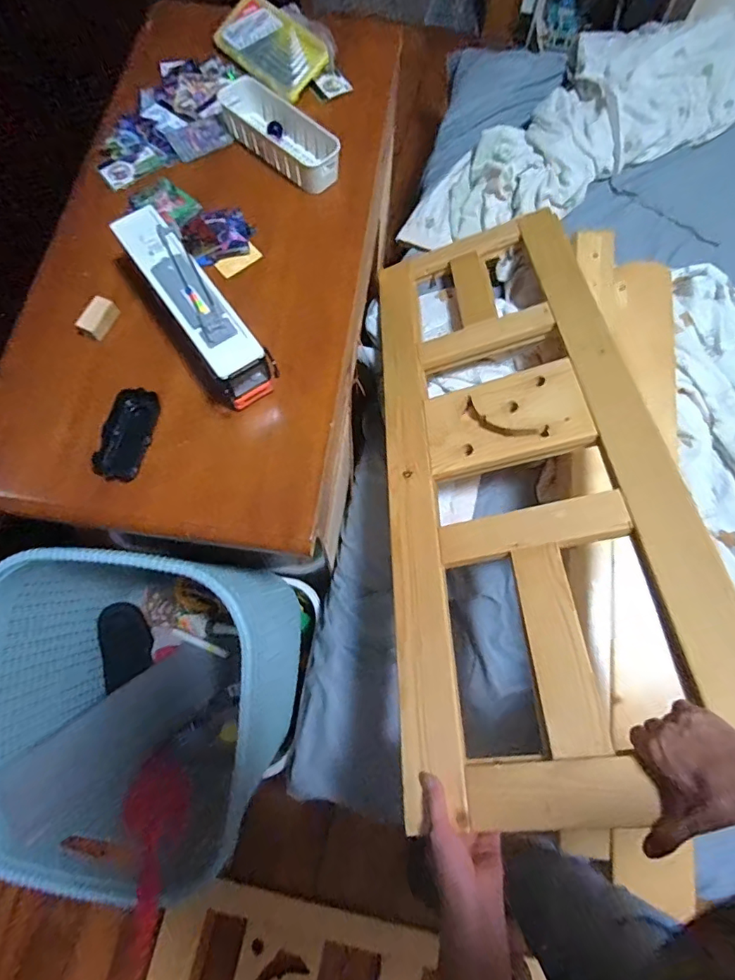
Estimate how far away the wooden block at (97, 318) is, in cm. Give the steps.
Edges: (110, 300), (85, 336)
Physical size ≈ 5.6 cm
Size in pixels = √((110 − 85)² + (336 − 300)²) = 44 px
Focal length ≈ 500 px
Distance = focal length × physical size / size in pixels = 500 × 5.6 / 44 = 63.6 cm
